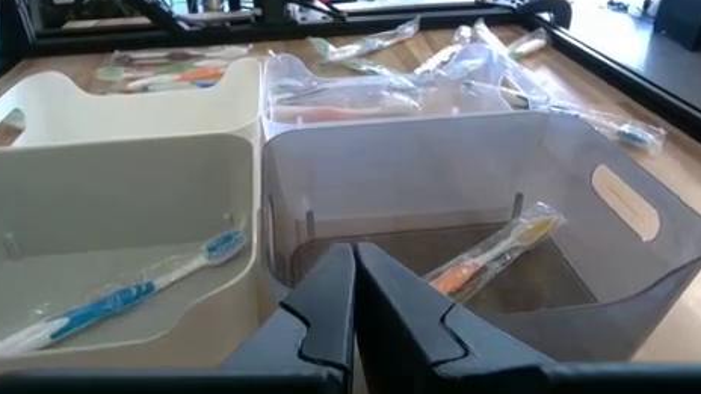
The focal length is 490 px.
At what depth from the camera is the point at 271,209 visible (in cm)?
28.1

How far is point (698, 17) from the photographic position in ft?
9.53

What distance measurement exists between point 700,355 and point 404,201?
0.593 ft

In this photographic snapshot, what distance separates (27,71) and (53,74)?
0.982ft

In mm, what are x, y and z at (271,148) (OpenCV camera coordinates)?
(-48, -29, 295)

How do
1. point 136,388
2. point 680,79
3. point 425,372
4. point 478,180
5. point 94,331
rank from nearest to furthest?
point 136,388, point 425,372, point 94,331, point 478,180, point 680,79

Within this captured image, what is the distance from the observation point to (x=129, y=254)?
32.2 cm

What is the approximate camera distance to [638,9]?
3582mm

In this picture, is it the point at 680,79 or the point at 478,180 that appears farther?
the point at 680,79

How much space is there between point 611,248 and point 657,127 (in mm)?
253

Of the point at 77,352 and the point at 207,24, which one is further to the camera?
the point at 207,24

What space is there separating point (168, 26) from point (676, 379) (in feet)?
2.41

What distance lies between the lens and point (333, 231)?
0.34 meters

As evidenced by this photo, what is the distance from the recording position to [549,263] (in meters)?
0.32

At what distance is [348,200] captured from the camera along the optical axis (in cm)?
33.1

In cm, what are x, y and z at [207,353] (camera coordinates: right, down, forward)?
(-6.2, 6.8, 21.0)

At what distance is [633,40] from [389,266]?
3.64 meters

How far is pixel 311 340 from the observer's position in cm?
6.5

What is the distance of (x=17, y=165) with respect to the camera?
11.29 inches

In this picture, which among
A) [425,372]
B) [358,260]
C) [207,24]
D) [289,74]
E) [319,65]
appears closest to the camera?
[425,372]

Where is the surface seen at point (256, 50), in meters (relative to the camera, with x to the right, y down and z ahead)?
(-0.129, -0.200, 0.660)

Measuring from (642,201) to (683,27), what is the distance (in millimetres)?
3428

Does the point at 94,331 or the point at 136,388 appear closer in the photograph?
the point at 136,388
